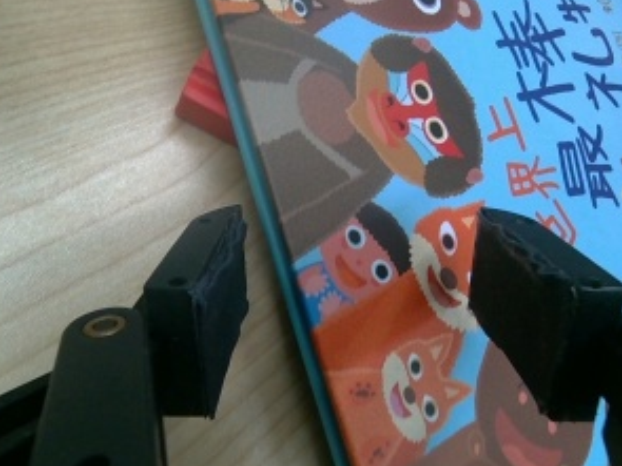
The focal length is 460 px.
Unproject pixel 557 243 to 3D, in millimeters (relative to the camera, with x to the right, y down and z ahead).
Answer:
(43, 2, 79)

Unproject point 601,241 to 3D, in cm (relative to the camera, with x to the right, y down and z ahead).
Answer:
(8.8, 0.3, 13.7)

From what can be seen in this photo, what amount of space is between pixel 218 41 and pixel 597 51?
14.7cm

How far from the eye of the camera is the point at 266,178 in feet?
0.30

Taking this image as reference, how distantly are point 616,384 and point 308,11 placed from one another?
0.09m

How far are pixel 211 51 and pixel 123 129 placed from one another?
2.7 cm

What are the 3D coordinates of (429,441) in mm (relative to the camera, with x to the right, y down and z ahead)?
(24, 43, 93)

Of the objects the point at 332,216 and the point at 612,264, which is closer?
the point at 332,216

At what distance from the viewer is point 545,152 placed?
0.451ft

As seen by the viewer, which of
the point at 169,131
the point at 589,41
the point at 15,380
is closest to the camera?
the point at 15,380

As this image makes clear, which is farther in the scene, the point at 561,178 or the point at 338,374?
the point at 561,178

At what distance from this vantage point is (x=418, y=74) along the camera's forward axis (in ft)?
0.38

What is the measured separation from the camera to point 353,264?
96mm

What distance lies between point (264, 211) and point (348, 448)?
5.0cm

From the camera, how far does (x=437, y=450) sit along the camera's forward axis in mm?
94

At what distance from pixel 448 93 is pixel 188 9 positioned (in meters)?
0.07

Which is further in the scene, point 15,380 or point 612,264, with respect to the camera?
point 612,264

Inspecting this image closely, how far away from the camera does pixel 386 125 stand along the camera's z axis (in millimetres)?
106

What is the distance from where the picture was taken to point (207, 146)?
11.3cm

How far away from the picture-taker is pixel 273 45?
0.323 ft

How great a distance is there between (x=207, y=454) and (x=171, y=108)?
0.261 feet

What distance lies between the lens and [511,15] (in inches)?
5.73

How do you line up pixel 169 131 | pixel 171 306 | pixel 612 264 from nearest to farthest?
pixel 171 306, pixel 169 131, pixel 612 264
